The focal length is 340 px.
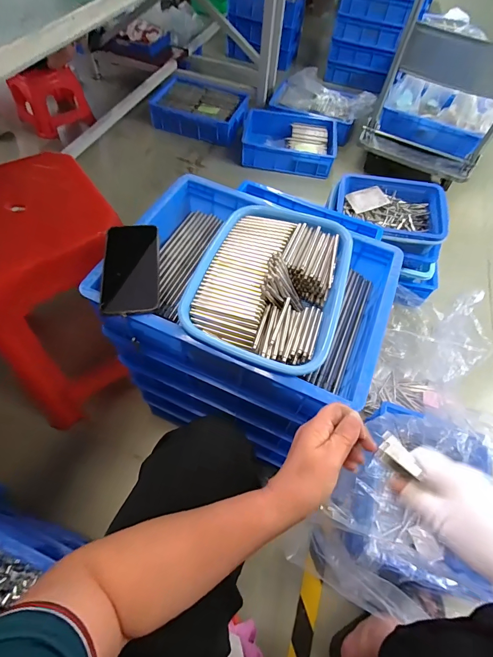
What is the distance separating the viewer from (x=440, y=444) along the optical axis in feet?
2.207

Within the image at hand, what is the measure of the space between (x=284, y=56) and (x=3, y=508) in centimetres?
238.5

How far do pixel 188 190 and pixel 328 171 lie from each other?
3.437 ft

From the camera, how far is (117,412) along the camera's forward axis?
84.9cm

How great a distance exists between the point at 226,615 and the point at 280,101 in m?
1.934

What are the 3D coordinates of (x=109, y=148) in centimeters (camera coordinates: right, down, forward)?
(-65.5, -86.1, 160.8)

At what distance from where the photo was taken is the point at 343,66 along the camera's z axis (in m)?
1.841

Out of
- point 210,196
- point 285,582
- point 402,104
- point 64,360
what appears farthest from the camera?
point 402,104

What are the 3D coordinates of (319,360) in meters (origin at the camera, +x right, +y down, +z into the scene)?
(0.092, 0.041, 0.427)

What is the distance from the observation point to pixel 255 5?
5.789 ft

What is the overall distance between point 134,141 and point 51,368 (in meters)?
1.320

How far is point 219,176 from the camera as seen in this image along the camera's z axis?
1.517 m

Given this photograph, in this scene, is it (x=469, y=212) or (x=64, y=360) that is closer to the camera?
(x=64, y=360)

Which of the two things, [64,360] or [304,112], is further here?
[304,112]

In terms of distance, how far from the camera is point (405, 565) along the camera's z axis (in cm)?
64.0

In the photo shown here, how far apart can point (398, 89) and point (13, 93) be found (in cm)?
162.8

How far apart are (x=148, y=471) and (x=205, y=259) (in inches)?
11.91

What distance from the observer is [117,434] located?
2.785 ft

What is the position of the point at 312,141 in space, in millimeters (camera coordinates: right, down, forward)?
(298, -849, 1521)

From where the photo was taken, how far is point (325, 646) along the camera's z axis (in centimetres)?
68.3

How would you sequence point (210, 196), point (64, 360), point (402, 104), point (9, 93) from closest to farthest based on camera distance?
point (210, 196), point (64, 360), point (402, 104), point (9, 93)

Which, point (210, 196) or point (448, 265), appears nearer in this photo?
point (210, 196)

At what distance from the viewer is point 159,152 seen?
61.29 inches
